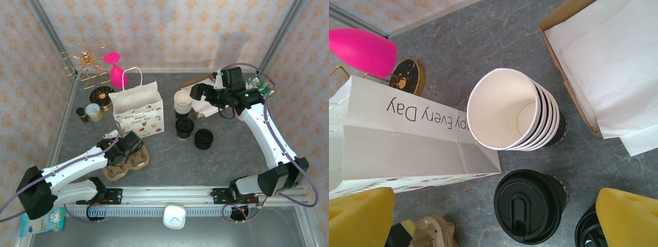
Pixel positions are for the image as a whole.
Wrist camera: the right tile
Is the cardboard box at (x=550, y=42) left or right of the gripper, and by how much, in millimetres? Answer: Should be 96 millimetres right.
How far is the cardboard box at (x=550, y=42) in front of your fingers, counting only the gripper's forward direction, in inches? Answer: Something like 12.2 inches.
